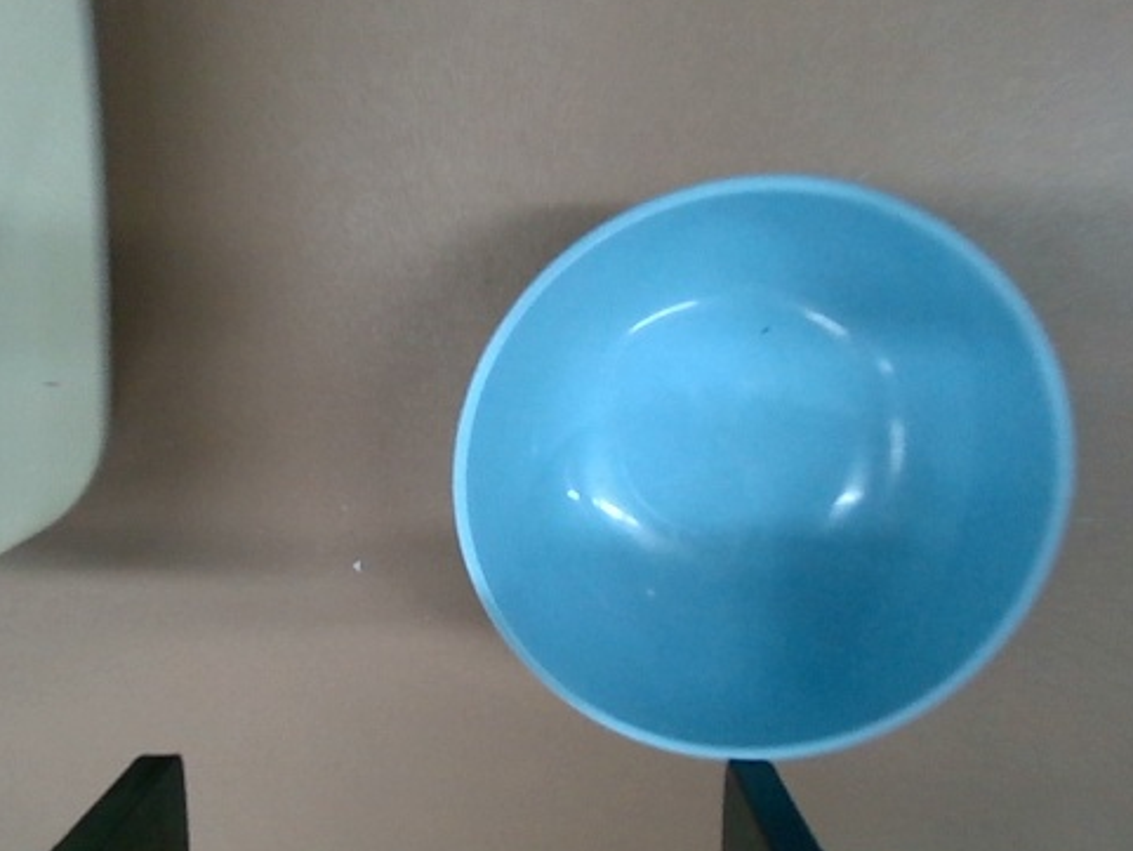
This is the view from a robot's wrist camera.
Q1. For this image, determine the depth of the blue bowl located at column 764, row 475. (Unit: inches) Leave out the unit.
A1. 9.5

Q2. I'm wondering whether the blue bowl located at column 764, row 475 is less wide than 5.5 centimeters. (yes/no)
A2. no

